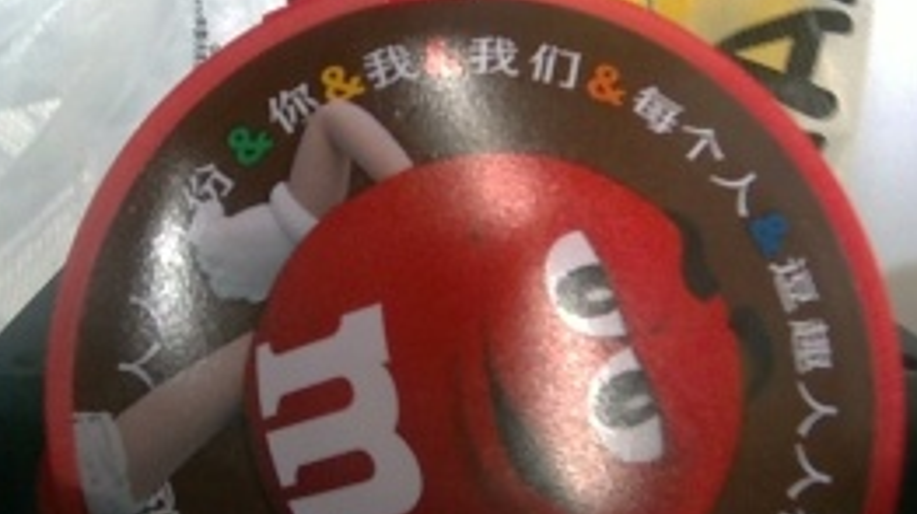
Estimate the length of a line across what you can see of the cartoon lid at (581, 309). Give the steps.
True size ≈ 5.9 cm
Edges: (57, 309), (887, 309)
Apparent size = 887 - 57 = 830 px
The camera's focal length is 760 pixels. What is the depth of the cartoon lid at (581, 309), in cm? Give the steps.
Distance = focal length × true size / apparent size = 760 × 5.9 / 830 = 5.4 cm
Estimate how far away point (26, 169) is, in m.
0.148
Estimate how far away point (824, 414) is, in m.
0.053
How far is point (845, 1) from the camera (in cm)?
15.1
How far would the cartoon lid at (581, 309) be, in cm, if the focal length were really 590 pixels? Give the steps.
Distance = focal length × true size / apparent size = 590 × 5.9 / 830 = 4.2 cm
